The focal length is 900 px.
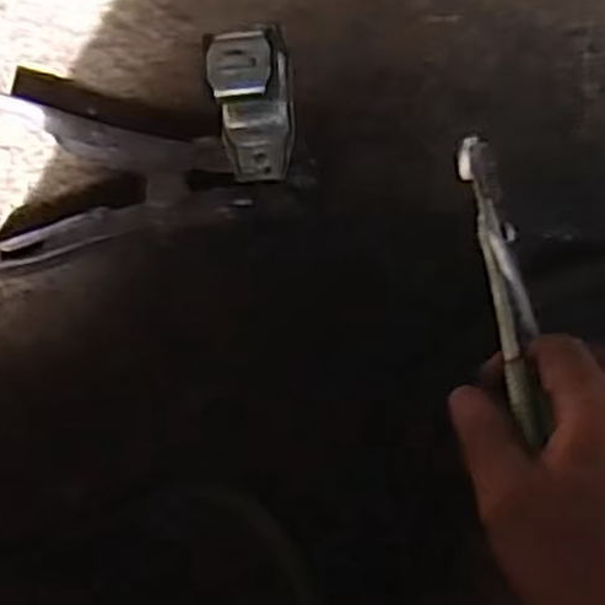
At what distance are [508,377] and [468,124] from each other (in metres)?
0.181

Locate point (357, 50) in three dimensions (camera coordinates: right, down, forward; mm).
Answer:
(31, -143, 513)

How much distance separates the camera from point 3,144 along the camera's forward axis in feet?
1.634

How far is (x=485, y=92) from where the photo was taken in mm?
511

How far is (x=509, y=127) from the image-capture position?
20.10 inches

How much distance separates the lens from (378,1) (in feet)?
1.680

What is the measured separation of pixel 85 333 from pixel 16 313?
3.9 centimetres

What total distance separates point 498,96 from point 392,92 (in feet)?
0.198

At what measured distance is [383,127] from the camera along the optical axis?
51.4cm

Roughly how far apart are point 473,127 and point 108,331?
234 mm

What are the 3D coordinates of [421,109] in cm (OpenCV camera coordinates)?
(6.7, -10.9, 51.2)

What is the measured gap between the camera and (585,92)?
1.684 ft

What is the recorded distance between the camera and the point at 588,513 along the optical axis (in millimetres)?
333

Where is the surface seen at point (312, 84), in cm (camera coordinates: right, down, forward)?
(0.5, -12.5, 51.6)

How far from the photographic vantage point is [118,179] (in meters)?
0.500

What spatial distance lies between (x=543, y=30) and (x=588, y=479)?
0.285 m

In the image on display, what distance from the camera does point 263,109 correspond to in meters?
0.378

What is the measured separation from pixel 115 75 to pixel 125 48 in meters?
0.016
